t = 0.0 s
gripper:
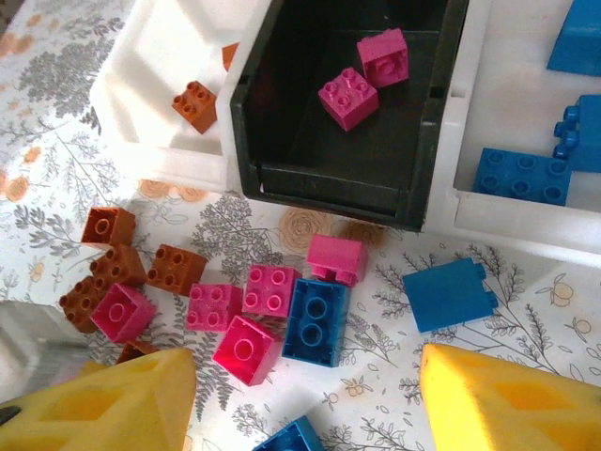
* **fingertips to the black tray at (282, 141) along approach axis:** 20 cm
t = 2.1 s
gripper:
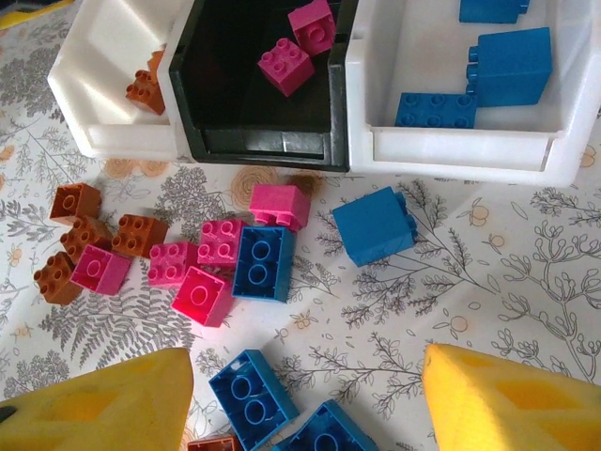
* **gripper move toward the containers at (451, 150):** right by 8 cm, up by 2 cm, forward by 13 cm
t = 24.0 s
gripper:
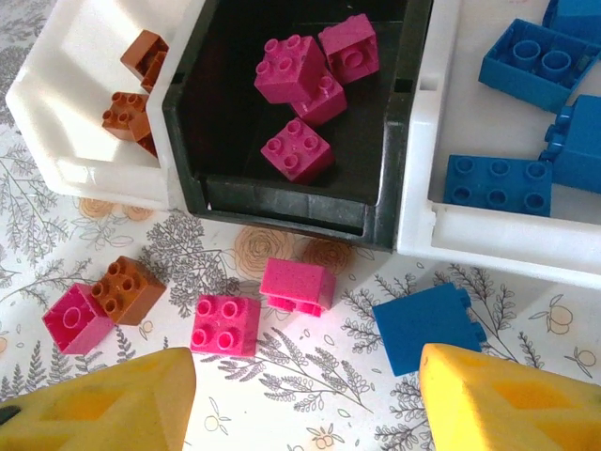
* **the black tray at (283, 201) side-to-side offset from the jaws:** left by 1 cm
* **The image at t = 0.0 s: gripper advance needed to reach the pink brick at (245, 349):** 11 cm
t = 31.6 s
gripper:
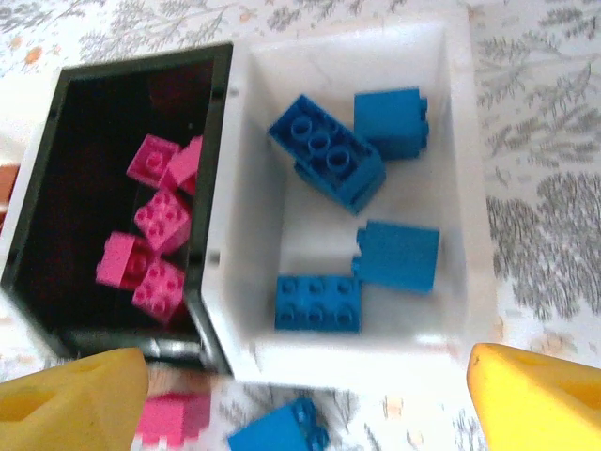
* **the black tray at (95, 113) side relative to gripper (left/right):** left
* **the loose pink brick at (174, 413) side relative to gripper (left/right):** left
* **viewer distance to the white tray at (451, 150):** 17 cm
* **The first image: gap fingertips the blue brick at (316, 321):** 13 cm
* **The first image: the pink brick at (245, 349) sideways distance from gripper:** left by 4 cm
